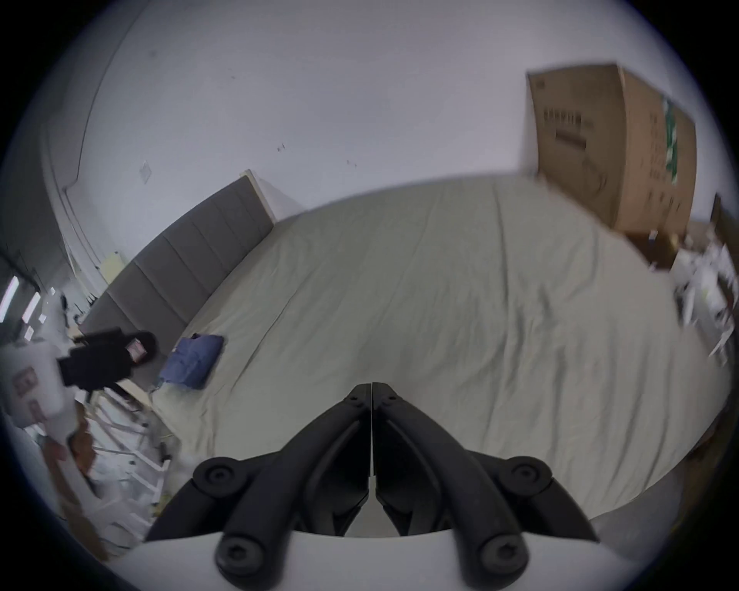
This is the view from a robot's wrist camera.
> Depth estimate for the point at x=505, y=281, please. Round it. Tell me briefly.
About 15 inches.
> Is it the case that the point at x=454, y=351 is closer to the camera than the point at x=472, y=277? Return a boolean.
true
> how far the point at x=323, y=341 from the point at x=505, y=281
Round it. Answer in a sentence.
The distance is about 15 inches.
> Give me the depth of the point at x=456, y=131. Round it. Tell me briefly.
29 inches or so.
